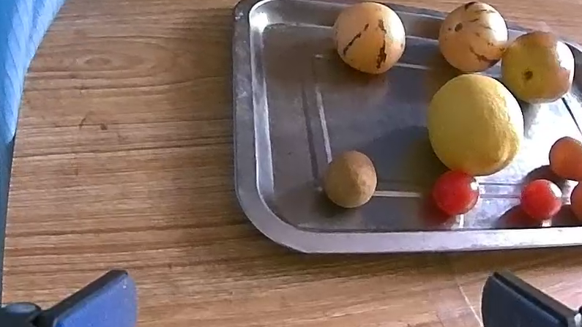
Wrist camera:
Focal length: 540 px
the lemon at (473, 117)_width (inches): 2.1
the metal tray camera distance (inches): 12.5
